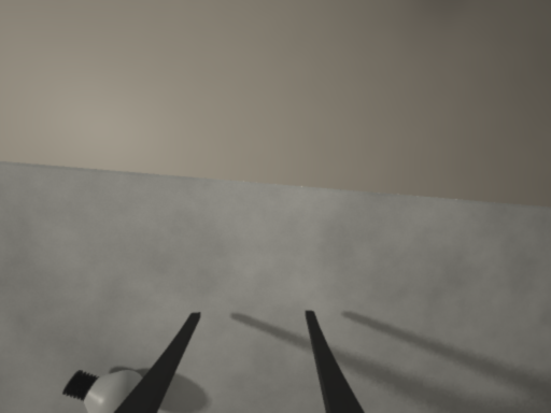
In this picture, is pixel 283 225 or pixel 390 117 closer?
pixel 283 225

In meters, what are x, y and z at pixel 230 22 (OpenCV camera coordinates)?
(-0.156, -0.644, 0.819)

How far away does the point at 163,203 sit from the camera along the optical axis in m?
0.160

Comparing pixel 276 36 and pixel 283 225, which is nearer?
pixel 283 225

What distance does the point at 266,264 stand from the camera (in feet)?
0.560

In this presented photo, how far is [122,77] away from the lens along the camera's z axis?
810 mm

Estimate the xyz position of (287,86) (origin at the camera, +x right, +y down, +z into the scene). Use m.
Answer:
(0.045, -0.438, 0.857)

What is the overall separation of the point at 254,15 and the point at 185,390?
1.036 meters

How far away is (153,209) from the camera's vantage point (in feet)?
0.526

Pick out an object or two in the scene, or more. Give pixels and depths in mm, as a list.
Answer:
- bulb (102, 389): 148 mm

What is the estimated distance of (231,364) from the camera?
0.579 feet

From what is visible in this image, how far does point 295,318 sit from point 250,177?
0.737 metres

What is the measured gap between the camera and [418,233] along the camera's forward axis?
0.178 meters

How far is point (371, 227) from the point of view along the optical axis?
174mm

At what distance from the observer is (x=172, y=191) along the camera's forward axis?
0.525 ft

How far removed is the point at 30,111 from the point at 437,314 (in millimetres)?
1211

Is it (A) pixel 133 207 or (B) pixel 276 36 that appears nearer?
(A) pixel 133 207

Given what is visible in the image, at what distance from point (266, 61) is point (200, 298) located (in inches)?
35.14
